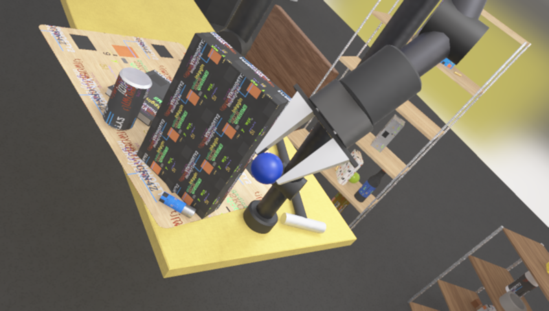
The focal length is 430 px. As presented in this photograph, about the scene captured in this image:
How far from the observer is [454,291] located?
217.9 cm

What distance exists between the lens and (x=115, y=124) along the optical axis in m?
0.89

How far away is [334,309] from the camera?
1963 millimetres

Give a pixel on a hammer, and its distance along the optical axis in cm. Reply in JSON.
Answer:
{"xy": [297, 204], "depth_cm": 101.6}

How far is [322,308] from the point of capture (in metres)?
1.93

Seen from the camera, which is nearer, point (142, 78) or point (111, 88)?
point (142, 78)

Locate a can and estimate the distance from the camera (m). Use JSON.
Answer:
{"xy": [127, 98], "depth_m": 0.859}

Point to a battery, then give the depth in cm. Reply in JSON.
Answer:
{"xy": [177, 205], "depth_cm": 81.6}

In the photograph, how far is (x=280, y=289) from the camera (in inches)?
73.99

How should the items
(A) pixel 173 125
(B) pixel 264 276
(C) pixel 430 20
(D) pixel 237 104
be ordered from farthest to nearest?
(B) pixel 264 276
(A) pixel 173 125
(D) pixel 237 104
(C) pixel 430 20

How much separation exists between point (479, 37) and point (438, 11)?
5.4cm

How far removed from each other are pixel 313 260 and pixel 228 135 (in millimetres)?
1507

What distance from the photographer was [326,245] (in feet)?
3.31

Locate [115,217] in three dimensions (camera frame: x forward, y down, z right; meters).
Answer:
(1.702, 0.245, -0.629)

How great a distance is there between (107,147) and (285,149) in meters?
1.12

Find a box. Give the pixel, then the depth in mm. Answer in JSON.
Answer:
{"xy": [210, 122], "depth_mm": 769}

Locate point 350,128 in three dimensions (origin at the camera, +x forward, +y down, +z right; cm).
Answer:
(49.7, -3.1, 8.8)

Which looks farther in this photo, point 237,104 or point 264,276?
point 264,276

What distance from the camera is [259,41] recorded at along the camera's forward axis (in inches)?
109.39

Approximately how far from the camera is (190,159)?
0.82 meters

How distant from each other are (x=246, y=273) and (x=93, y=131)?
0.96 meters
